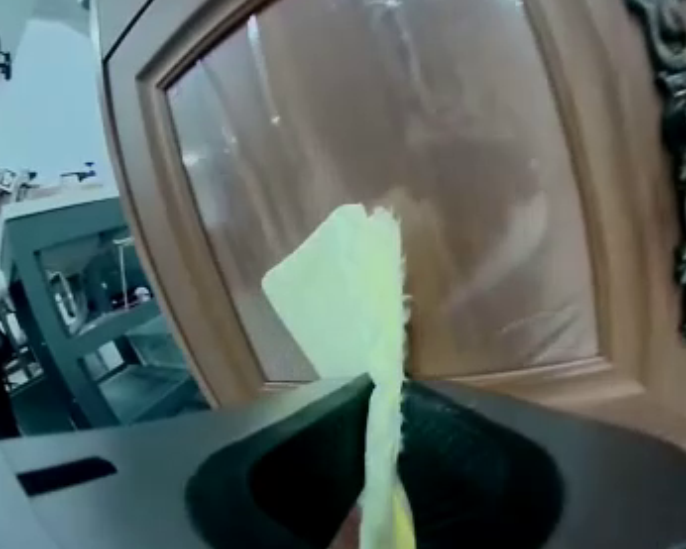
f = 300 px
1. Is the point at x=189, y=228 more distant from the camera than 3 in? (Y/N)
Y
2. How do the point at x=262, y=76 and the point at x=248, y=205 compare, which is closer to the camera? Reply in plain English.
Closer: the point at x=262, y=76
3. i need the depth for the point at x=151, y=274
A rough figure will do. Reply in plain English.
Close to 7 in.
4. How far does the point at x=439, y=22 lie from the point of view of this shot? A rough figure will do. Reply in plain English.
Roughly 3 in.
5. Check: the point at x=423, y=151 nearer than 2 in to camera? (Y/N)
N
